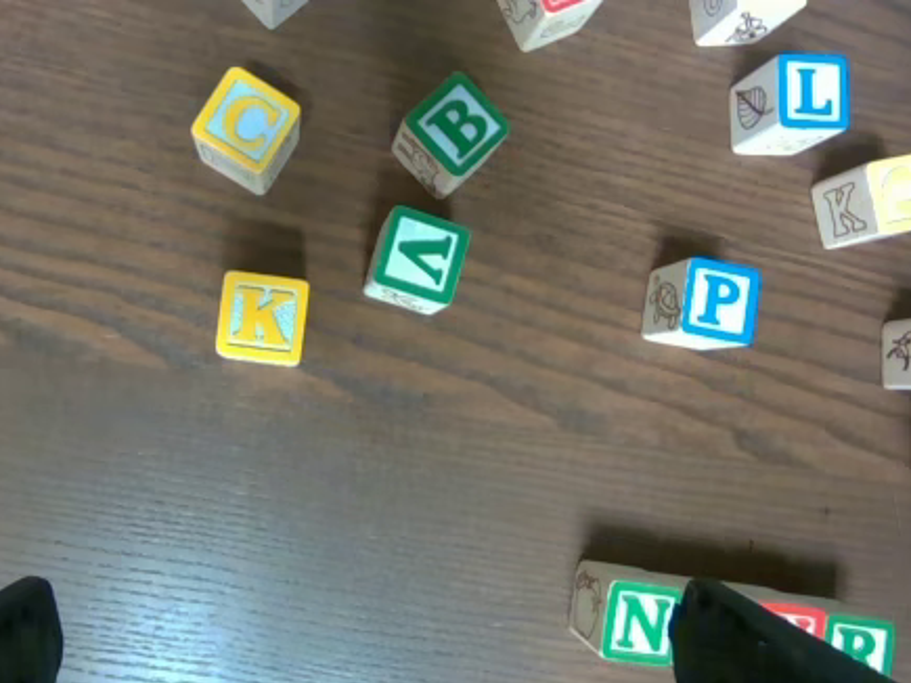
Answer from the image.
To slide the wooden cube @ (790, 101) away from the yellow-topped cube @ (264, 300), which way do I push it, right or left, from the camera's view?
right
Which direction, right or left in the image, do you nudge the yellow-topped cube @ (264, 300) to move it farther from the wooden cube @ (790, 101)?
left
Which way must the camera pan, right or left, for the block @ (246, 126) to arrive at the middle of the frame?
left
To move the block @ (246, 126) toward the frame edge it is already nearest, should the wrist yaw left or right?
right
